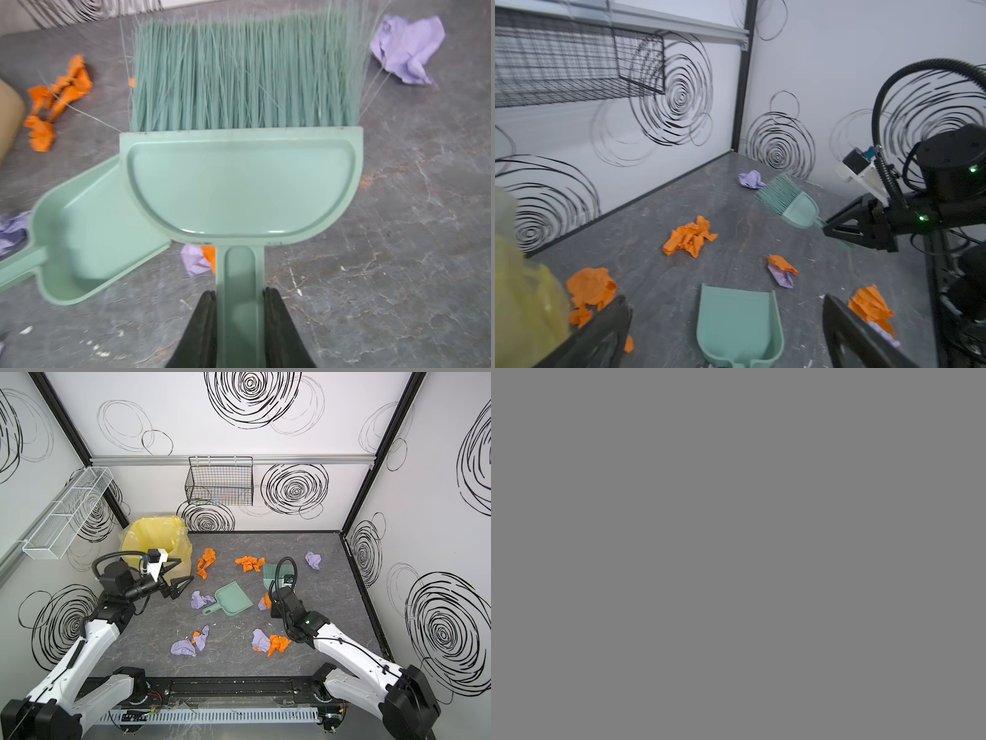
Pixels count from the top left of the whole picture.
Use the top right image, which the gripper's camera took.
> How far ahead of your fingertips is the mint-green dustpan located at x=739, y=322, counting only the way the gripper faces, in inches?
6.5 inches.
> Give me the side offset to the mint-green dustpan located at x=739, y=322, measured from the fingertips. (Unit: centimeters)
2.7 centimeters to the right.
